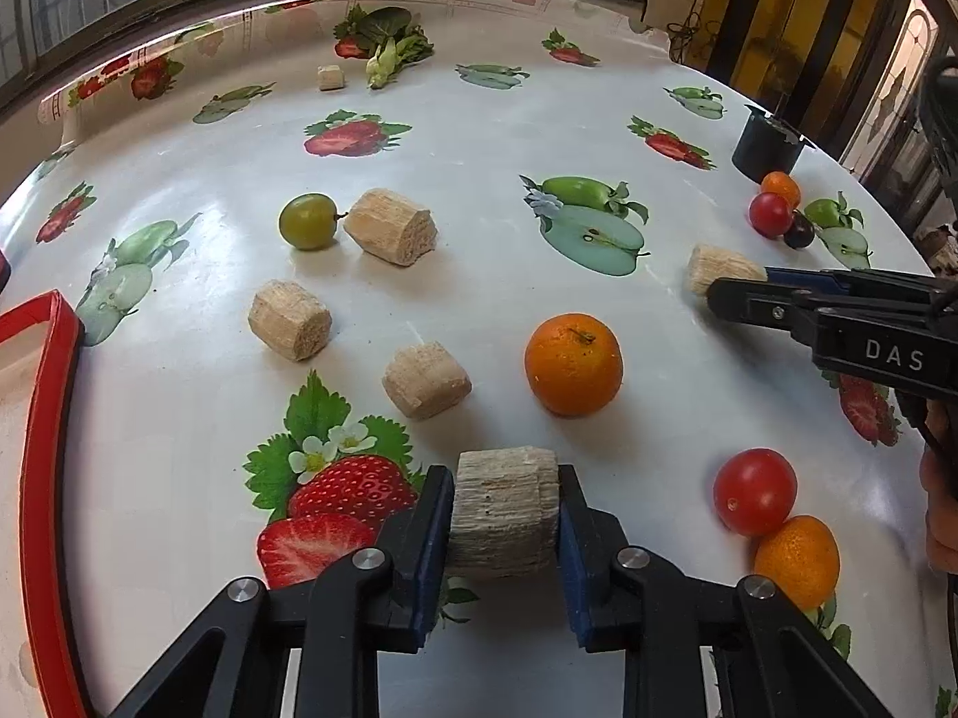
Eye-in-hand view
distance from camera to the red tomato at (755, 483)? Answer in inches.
4.6 inches
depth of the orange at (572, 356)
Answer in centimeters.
13.2 centimeters
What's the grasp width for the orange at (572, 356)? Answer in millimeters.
32 millimeters
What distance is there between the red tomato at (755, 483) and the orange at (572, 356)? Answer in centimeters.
7.5 centimeters
